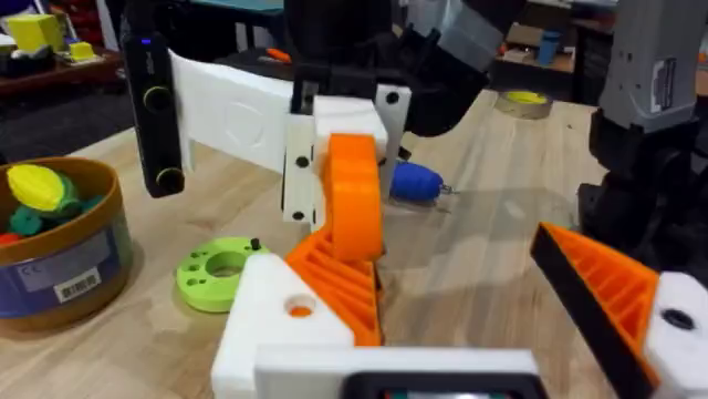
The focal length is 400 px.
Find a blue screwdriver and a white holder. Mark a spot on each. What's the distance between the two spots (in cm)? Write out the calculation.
Blue screwdriver: pixel (415, 181), depth ≈ 49.4 cm
White holder: pixel (274, 325), depth ≈ 9.8 cm
Offset in the image plane ≈ 11.3 cm
Depth offset = 49.4 - 9.8 = 39.6 cm
Distance = √(offset in the image plane² + depth offset²) = √(11.3² + 39.6²) = 41.2 cm
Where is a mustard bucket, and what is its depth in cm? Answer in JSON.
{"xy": [55, 255], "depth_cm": 29.7}
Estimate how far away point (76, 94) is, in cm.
323.9
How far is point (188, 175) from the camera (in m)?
0.553
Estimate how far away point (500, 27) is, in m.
0.282
